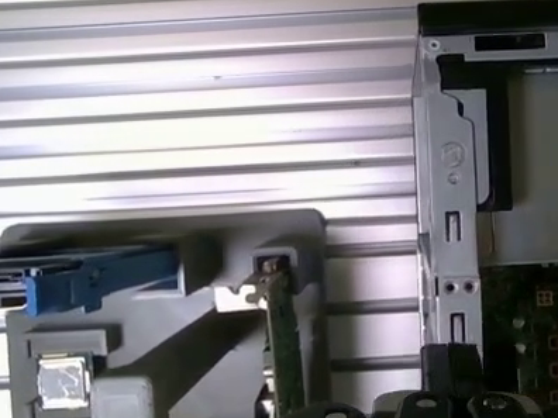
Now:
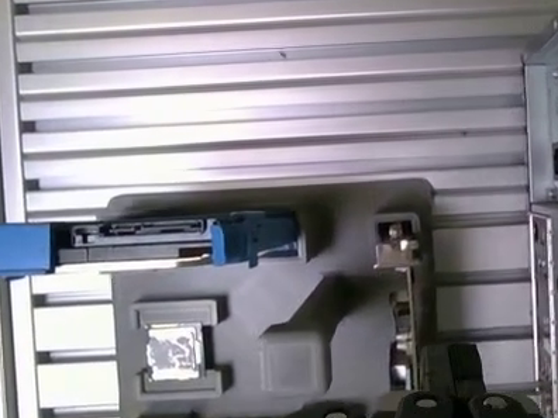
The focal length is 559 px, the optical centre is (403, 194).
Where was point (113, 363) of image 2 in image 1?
[7, 392]
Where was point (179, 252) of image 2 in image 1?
[1, 301]
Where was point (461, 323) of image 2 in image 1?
[352, 351]
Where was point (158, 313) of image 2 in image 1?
[49, 342]
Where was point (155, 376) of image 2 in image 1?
[45, 406]
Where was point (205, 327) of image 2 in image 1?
[95, 356]
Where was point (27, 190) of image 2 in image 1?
out of view
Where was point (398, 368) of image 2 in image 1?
[264, 402]
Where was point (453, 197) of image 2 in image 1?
[345, 227]
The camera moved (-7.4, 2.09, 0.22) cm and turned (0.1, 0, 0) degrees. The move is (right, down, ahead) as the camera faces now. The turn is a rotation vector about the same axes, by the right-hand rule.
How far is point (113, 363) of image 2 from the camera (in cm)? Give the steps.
Match in image 1: (7, 392)
Lens distortion: too large to triangulate
Depth by eye: about 37.7 cm
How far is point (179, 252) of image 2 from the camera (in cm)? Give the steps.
Match in image 1: (1, 301)
Lens distortion: too large to triangulate
Depth by eye: about 22.2 cm
